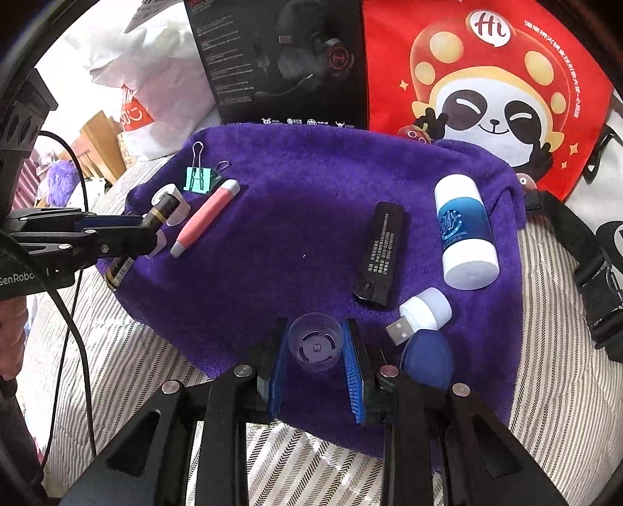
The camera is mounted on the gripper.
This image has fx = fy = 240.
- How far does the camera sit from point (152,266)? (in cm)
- 17.9 cm
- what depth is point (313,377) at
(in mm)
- 120 mm
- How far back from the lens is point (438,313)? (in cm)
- 10.7 cm
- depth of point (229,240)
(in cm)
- 17.9 cm
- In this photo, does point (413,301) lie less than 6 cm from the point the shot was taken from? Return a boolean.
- False
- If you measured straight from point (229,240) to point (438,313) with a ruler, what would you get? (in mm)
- 155 mm
